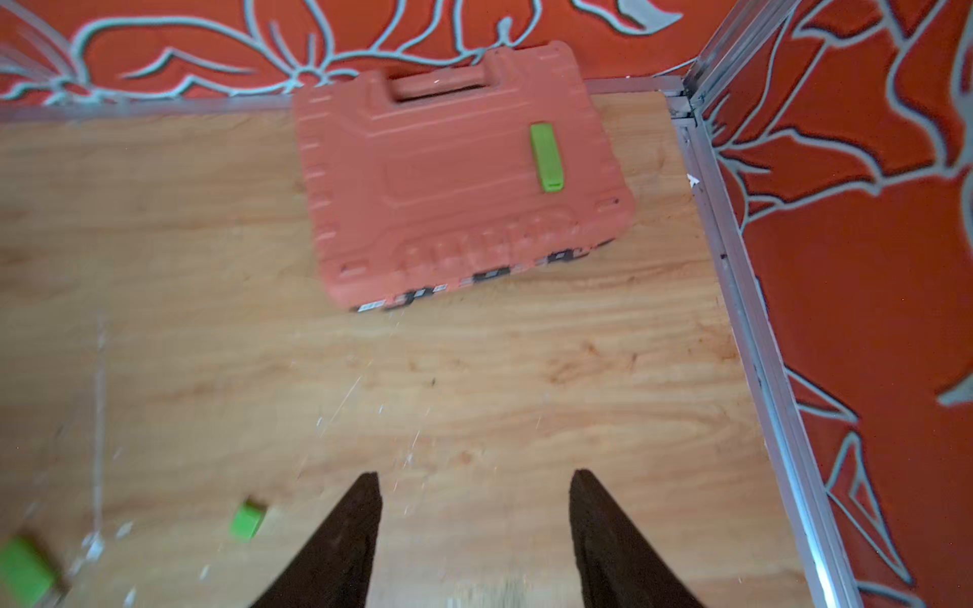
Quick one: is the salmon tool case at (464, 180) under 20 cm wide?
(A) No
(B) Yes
A
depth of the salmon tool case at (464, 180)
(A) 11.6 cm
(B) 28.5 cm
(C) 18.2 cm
B
